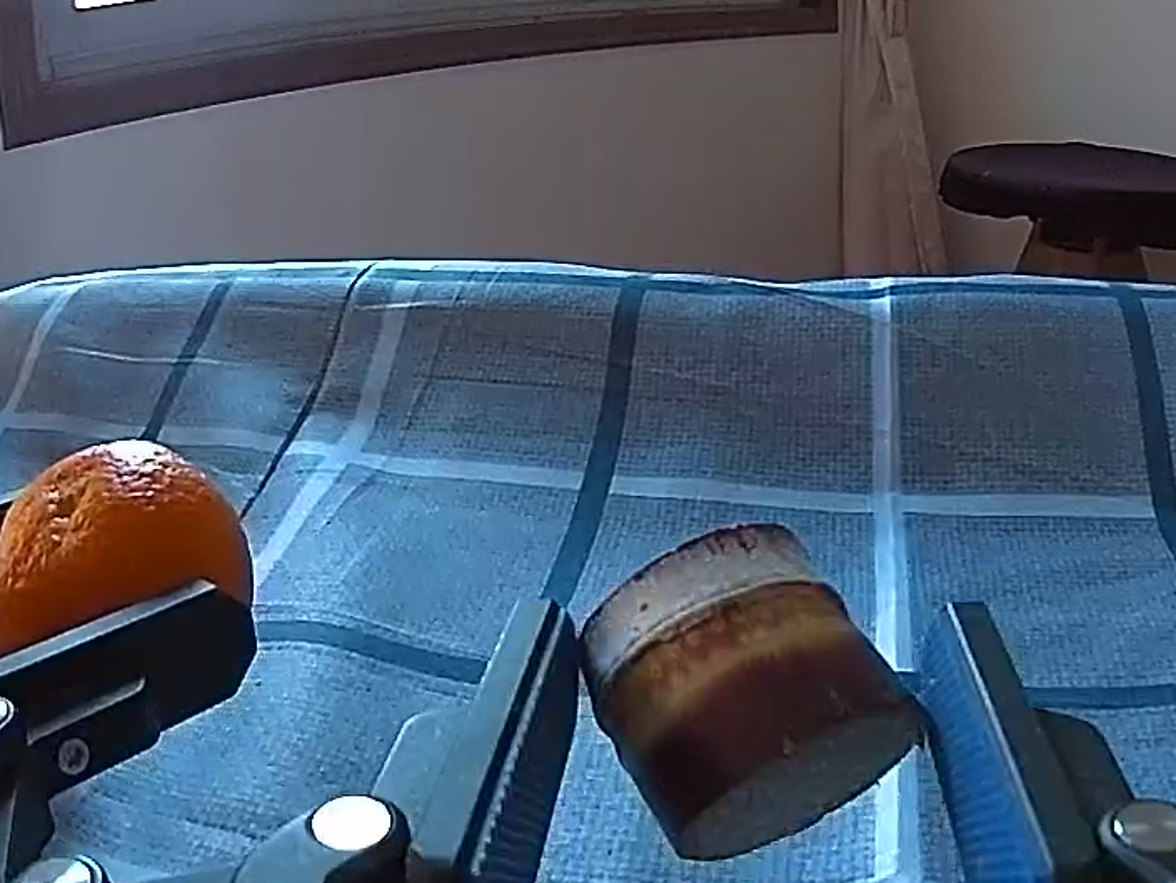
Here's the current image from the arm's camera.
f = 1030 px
Robot gripper fingers open to 0.05 m: is the short brown cylinder too wide to fit between them?
(A) Yes (B) No
Answer:
B
In the photo, compared with the orange seen at (114, 526), is the short brown cylinder down or up?
(A) down (B) up
Answer:
A
The orange seen at (114, 526) is the target. Which way does the short brown cylinder have to move in the image to reach it, right or left?
(A) right (B) left
Answer:
B
